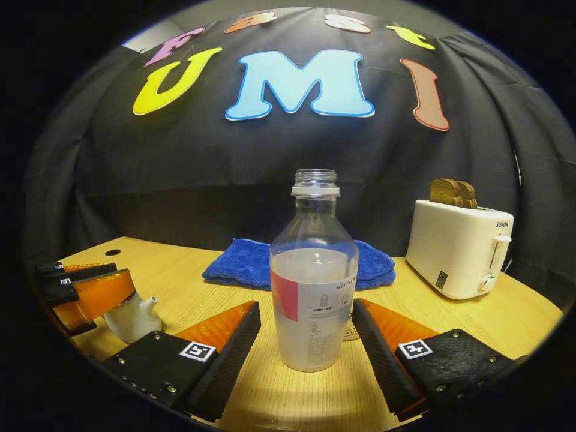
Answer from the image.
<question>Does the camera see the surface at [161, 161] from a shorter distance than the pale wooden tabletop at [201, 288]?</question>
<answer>no</answer>
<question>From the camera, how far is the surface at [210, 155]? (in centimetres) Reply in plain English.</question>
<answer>The range from the camera to the surface at [210, 155] is 41.2 cm.</answer>
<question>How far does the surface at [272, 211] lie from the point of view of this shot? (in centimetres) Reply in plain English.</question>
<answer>The depth of the surface at [272, 211] is 42.7 cm.</answer>
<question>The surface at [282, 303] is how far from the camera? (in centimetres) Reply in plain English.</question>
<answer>Relative to the camera, the surface at [282, 303] sits at a depth of 10.7 cm.</answer>
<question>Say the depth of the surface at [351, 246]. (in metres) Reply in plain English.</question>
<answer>From the lens, the surface at [351, 246] is about 0.108 m away.</answer>
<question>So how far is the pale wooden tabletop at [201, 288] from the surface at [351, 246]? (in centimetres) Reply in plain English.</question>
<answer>The real-world distance between the pale wooden tabletop at [201, 288] and the surface at [351, 246] is approximately 28.3 cm.</answer>
